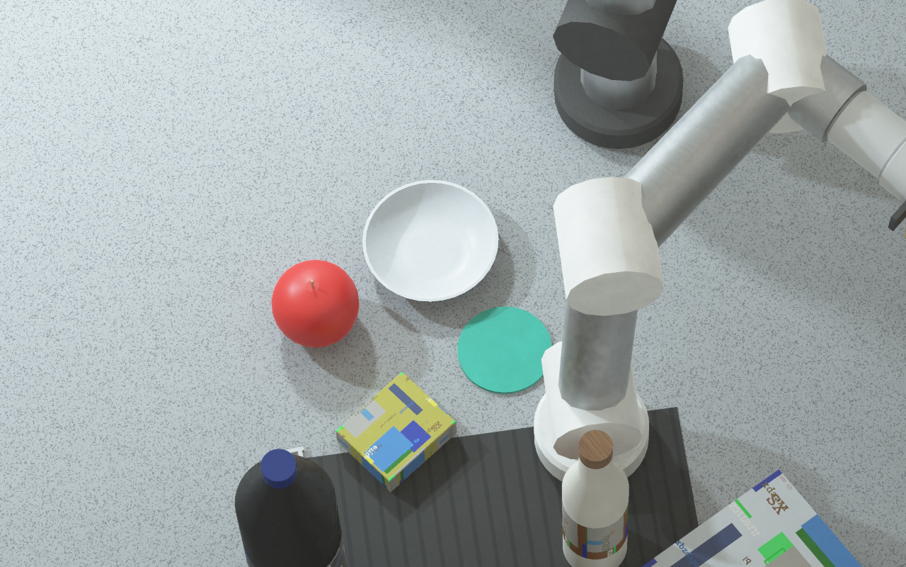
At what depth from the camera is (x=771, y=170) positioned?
11.305ft

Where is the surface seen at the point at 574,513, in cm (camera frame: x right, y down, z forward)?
(10.8, 20.5, 314.8)

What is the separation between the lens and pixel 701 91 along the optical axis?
3.49m

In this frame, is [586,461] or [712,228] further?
[712,228]

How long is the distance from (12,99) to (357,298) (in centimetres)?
43.2

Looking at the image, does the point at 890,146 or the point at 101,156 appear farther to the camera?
the point at 101,156

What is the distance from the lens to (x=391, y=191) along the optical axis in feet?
11.32

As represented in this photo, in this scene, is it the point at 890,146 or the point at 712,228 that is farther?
the point at 712,228

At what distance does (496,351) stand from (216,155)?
352 millimetres

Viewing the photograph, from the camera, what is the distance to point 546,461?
10.804 feet

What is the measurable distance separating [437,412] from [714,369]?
0.27 metres

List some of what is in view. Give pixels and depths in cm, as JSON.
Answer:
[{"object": "bottle", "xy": [594, 505], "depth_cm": 312.8}, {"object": "coaster", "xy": [503, 349], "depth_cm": 336.5}]

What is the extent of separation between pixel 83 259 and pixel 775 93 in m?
0.76

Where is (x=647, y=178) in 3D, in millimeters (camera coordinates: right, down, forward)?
(164, -88, 2973)

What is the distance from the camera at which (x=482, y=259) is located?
3.40 meters

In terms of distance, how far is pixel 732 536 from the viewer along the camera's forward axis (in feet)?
10.68

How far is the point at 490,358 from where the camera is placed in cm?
336.1

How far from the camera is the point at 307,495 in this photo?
3.02 meters
